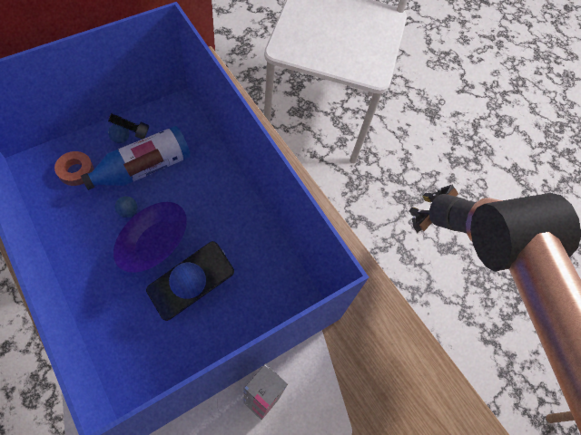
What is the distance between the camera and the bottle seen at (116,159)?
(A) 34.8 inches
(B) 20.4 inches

(A)

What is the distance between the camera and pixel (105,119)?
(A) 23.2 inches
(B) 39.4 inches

(B)

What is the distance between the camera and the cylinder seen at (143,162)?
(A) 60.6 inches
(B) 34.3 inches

(B)

